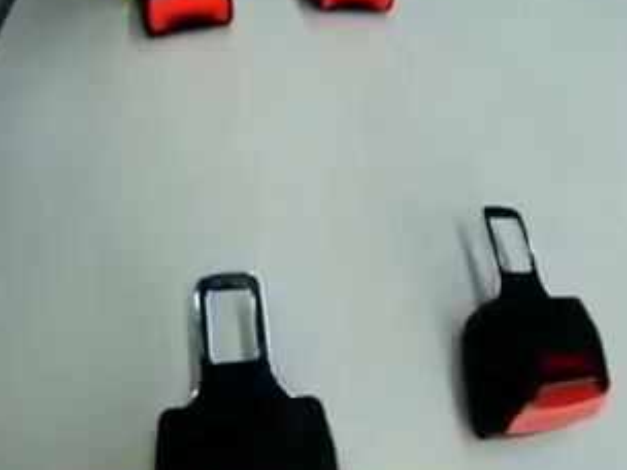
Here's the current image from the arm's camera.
Tell me how far into the scene pixel (128, 407) sits, measured from the camera. Give it in metres.

About 0.121m.

Depth check: is pixel (135, 19) in front of pixel (537, 209) from the camera's point of view?

no

What's the depth to pixel (460, 462)? Give it in metres.

Depth: 0.128m.

